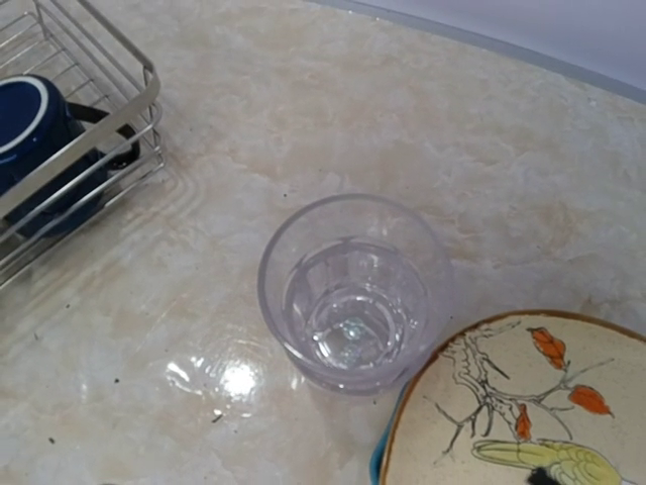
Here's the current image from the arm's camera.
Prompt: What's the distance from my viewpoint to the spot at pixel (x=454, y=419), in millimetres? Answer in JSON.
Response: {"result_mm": 274}

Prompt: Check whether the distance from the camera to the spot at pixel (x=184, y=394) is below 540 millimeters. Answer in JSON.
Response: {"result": true}

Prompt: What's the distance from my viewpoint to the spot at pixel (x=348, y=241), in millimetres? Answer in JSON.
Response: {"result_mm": 263}

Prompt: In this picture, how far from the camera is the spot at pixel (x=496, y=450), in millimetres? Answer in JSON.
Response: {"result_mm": 265}

